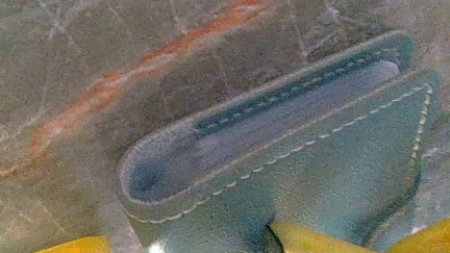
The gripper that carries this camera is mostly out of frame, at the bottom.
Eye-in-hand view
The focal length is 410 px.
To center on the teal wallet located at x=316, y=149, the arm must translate right.
